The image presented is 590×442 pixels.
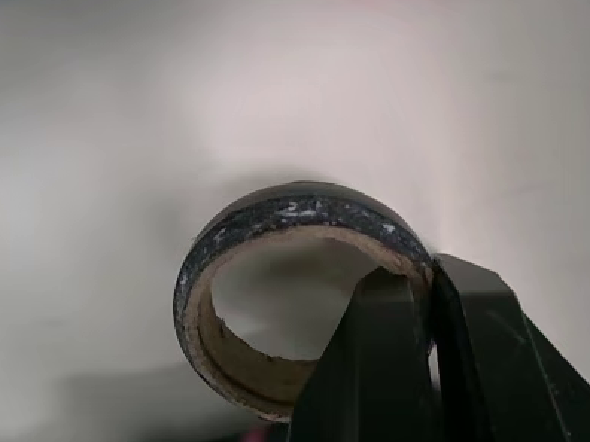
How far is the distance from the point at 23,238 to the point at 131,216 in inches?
0.89

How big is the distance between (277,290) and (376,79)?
0.042 m

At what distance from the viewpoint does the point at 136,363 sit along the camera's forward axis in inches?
4.82

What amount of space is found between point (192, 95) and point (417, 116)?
3.5 cm

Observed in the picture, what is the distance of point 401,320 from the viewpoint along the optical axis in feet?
0.241

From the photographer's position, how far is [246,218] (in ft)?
0.296

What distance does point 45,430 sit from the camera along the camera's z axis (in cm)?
13.8

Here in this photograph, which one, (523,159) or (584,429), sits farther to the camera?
(523,159)

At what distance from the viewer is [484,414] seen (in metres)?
0.060

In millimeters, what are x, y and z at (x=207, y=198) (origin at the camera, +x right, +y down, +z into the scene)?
(-14, -4, 100)

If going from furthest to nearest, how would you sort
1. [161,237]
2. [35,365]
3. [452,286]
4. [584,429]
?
[35,365] → [161,237] → [452,286] → [584,429]

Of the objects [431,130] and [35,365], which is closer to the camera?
[431,130]

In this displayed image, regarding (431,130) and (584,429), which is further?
(431,130)

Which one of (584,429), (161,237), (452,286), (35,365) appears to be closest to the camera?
(584,429)

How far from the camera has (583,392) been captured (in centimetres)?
6.3

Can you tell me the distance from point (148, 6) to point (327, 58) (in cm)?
2.7

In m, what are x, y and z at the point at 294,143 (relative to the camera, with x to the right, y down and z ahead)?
(0.000, -0.012, 0.093)

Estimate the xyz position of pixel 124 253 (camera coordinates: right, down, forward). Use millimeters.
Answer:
(-30, 6, 108)

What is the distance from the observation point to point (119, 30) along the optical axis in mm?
89

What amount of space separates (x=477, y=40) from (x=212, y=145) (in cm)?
4.4

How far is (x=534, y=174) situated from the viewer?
0.091 metres

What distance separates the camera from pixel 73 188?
105 millimetres
